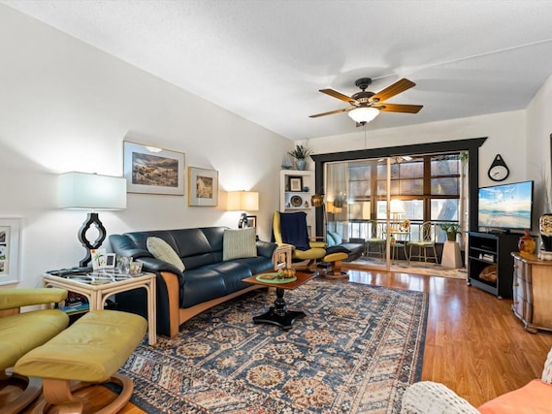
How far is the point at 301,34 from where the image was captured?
96.5 inches

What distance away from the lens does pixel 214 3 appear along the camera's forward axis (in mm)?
2120

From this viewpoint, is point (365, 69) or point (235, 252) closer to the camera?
point (365, 69)

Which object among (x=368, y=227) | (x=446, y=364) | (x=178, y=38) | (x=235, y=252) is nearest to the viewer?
(x=446, y=364)

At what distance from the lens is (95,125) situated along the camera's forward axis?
112 inches

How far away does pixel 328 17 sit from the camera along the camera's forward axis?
2237mm

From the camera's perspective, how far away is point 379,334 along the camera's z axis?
8.29ft

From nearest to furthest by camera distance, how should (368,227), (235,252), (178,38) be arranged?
(178,38) → (235,252) → (368,227)

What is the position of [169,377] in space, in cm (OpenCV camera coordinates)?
(-71, 115, 194)

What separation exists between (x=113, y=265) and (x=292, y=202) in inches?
144

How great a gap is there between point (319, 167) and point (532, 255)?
3833 millimetres

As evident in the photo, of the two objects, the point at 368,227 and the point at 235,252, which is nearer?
the point at 235,252

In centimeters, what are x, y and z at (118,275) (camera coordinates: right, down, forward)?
(-126, 56, 235)

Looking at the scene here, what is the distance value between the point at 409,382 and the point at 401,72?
9.76ft

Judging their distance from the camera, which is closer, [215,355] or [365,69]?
[215,355]

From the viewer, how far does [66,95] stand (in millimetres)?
2642

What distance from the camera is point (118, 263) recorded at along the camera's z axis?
2509 millimetres

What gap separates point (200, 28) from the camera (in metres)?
2.42

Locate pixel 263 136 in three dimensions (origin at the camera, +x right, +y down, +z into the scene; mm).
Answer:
(-223, -1319, 5281)

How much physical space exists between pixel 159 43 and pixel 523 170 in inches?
202

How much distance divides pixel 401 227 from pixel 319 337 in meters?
4.83

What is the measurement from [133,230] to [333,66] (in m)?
2.80

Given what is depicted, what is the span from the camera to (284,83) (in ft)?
11.3
